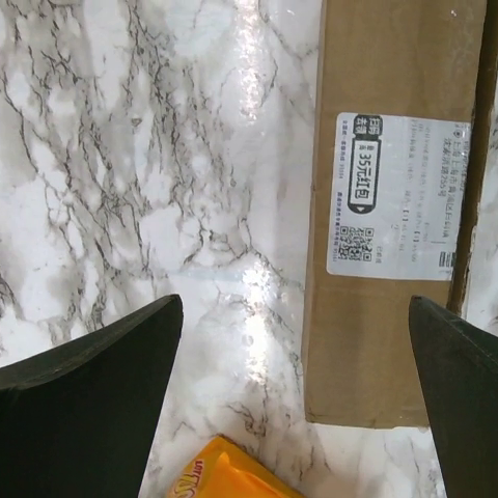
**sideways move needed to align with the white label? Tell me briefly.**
Estimate: 48 millimeters right.

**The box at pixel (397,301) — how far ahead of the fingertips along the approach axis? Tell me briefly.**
29 millimeters ahead.

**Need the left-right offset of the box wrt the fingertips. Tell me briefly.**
Best guess: 49 millimeters right.

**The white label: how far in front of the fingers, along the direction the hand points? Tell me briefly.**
Roughly 63 millimeters ahead of the tips.

